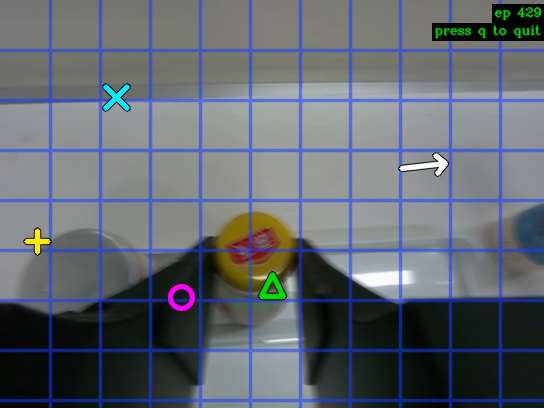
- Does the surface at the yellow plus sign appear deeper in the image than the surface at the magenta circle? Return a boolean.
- True
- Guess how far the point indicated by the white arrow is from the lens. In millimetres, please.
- 378 mm
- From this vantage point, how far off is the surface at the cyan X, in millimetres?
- 382 mm
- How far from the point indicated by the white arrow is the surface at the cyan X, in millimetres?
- 389 mm
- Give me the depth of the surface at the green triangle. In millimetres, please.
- 129 mm
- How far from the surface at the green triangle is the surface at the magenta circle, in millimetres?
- 50 mm
